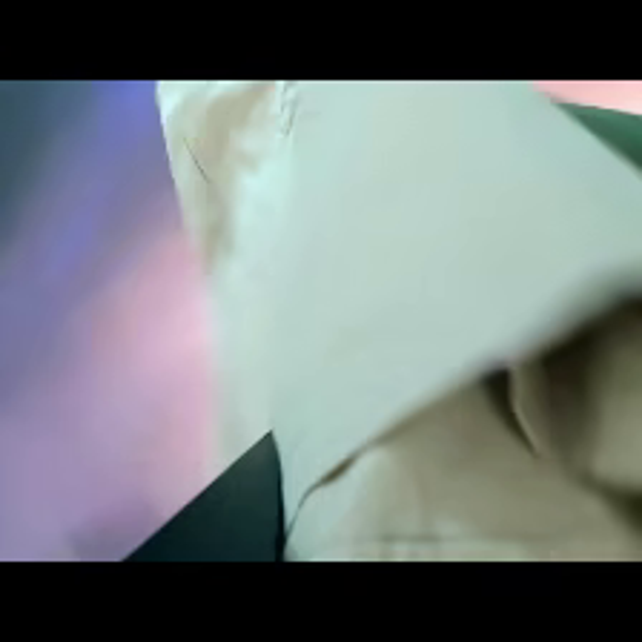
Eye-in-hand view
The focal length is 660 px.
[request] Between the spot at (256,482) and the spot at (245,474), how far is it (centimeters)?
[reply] 0.5 cm
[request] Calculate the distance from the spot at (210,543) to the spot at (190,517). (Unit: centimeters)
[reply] 0.9 cm
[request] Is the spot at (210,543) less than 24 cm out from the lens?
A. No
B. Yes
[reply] B. Yes
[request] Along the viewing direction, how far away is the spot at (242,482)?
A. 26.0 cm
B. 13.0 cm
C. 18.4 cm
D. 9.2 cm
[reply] B. 13.0 cm
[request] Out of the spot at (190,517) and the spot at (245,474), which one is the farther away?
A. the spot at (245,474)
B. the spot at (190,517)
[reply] A. the spot at (245,474)
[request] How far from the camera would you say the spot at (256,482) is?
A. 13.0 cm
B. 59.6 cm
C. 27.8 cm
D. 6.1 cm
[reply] A. 13.0 cm
